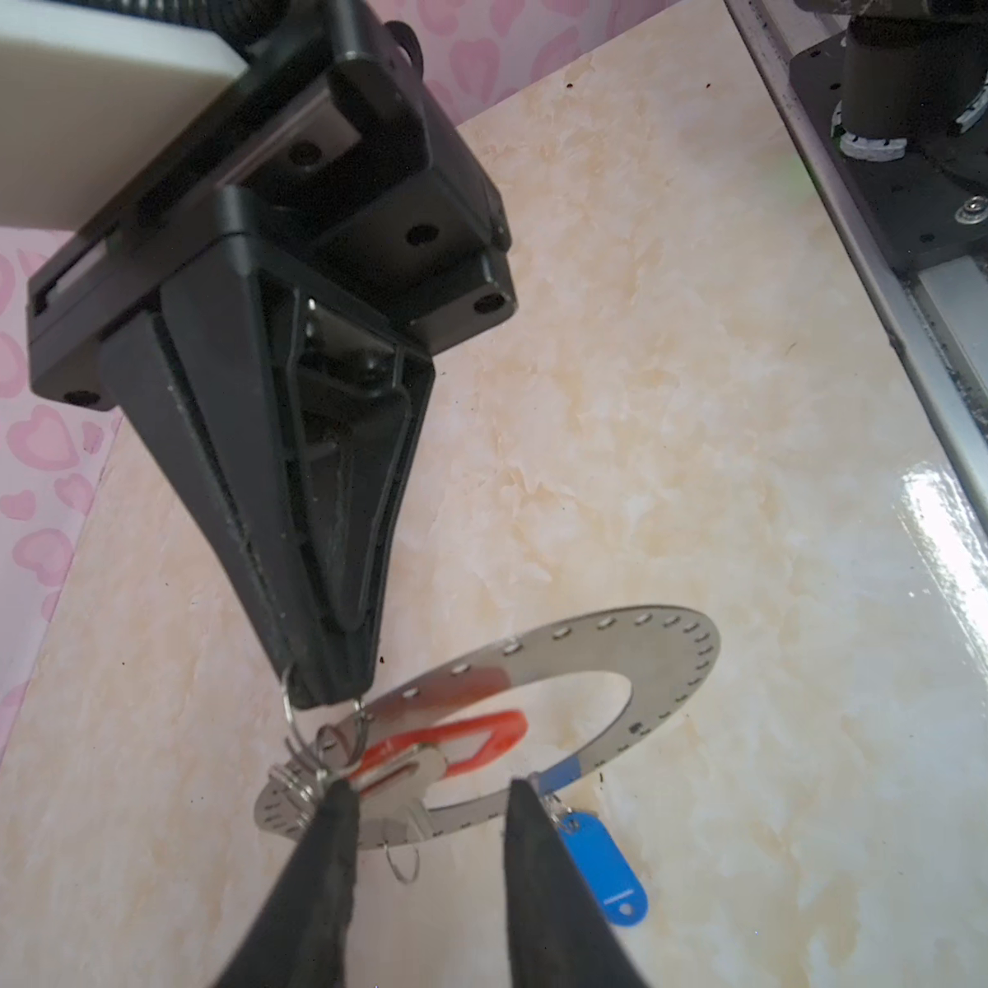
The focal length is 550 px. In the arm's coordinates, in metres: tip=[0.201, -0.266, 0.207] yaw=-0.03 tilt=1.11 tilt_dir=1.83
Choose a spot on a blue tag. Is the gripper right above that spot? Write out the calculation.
Blue tag: pixel (612, 879)
Where the gripper would land: (643, 844)
Offset right in the image ≈ -0.013 m
Offset up in the image ≈ -0.012 m
Image right, in the arm's axes = (cos(yaw), sin(yaw)) = (cos(-0.03), sin(-0.03)) = (1.000, -0.030)
Image up, in the arm's axes = (-sin(yaw), cos(yaw)) = (0.030, 1.000)
Move = offset right · image right + offset up · image up = -0.013 · (1.000, -0.030) + (-0.012) · (0.030, 1.000) = (-0.013, -0.012) m
Target = tip + move = (0.201, -0.266) + (-0.013, -0.012) = (0.188, -0.278) m
Distance to move = √((-0.013)² + (-0.012)²) = 0.018 m
Lined up (within 0.02 m)? 0.018 < 0.02, so yes
